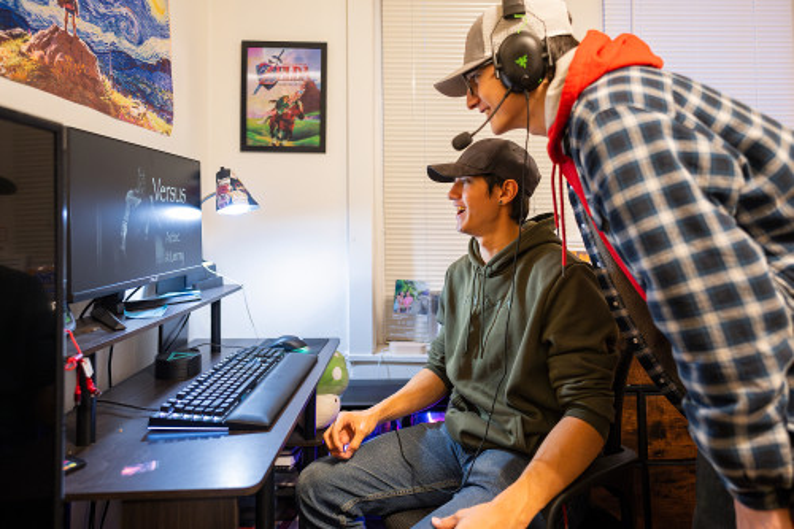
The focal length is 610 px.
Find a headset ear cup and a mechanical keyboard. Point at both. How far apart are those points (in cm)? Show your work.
Headset ear cup: at (521, 62), depth ≈ 100.0 cm
Mechanical keyboard: at (237, 393), depth ≈ 127.3 cm
Offset in the image plane ≈ 80.6 cm
Depth offset = 127.3 - 100.0 = 27.3 cm
Distance = √(offset in the image plane² + depth offset²) = √(80.6² + 27.3²) = 85.1 cm
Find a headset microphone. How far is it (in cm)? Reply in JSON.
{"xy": [470, 135], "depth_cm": 128.9}
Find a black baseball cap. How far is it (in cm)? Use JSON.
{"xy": [491, 164], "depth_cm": 156.4}
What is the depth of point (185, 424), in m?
1.16
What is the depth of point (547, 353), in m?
1.31
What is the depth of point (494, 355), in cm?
139.5
